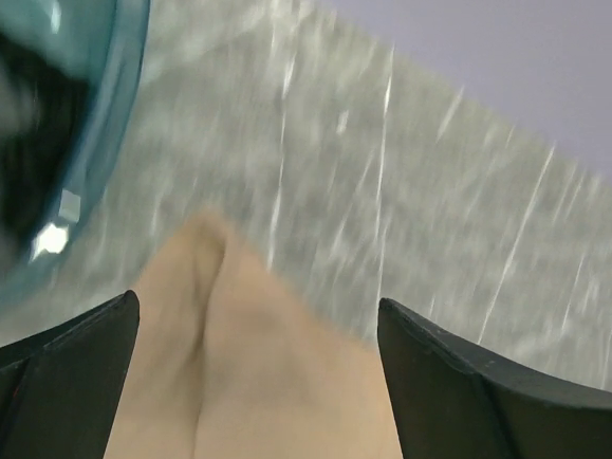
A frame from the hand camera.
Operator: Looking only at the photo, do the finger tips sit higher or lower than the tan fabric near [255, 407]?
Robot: The finger tips are higher in the photo.
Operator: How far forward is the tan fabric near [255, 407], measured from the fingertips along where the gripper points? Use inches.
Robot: Looks like 1.2 inches.
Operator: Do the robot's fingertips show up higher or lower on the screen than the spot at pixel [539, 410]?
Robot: In the image, the robot's fingertips appear higher than the spot at pixel [539, 410].
